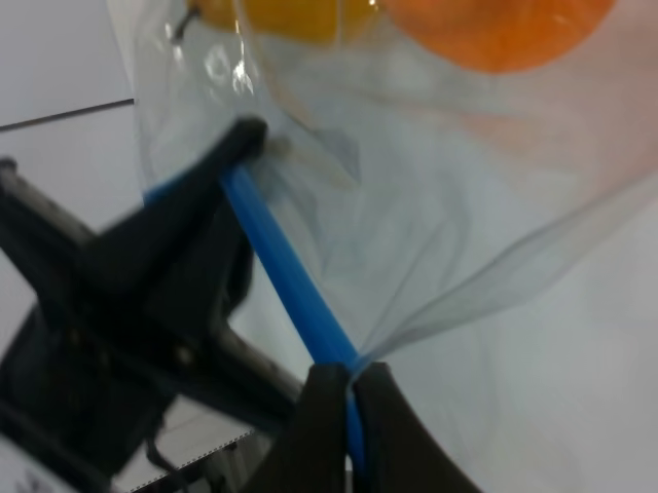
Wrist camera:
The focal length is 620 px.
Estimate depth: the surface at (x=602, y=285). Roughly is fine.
Roughly 198 mm.
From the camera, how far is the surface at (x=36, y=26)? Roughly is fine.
Around 624 mm.
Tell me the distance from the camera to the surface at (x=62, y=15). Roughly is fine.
Looks like 631 mm.
